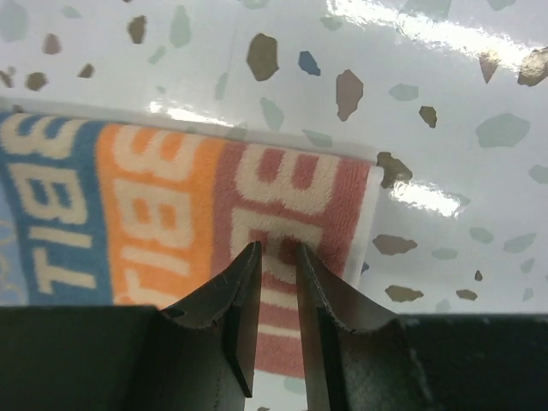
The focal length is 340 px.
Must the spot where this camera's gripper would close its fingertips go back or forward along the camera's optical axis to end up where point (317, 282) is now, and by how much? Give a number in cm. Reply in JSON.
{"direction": "back", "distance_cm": 5.2}

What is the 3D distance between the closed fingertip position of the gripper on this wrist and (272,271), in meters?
0.021

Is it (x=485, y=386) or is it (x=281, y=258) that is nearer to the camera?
(x=485, y=386)

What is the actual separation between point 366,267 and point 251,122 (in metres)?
0.095

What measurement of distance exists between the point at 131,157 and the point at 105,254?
0.213ft

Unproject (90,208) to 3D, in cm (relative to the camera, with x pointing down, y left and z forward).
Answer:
(-0.1, 9.9, 17.5)

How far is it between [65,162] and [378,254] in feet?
0.535

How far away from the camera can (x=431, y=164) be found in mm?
151

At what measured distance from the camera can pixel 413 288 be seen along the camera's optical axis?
0.179 metres

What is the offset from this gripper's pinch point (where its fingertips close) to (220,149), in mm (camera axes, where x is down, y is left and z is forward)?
(-46, 26, 3)

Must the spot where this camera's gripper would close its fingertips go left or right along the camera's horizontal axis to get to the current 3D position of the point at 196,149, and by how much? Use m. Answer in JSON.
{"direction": "left", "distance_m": 0.037}

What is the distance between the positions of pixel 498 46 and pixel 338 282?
11.2 centimetres

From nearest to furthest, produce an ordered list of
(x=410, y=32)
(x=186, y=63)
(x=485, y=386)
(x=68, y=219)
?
(x=485, y=386) < (x=410, y=32) < (x=186, y=63) < (x=68, y=219)

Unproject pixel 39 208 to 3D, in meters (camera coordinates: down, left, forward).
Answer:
(-0.001, 0.132, 0.182)

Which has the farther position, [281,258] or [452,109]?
[281,258]

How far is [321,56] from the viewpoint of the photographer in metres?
0.142

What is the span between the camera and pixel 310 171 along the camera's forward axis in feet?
0.476

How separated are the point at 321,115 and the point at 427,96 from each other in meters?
0.045

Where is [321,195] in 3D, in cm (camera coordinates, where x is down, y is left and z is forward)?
(-0.7, -1.8, 14.5)

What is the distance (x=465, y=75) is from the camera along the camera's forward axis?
0.134 meters

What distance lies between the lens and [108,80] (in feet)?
0.545

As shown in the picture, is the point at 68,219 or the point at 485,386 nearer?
the point at 485,386

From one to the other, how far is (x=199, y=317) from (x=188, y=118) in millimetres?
120

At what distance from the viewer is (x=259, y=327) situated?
0.184 meters

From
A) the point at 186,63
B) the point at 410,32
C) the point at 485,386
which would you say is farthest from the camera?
the point at 186,63

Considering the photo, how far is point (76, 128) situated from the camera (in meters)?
0.161

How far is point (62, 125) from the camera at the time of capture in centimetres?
16.3
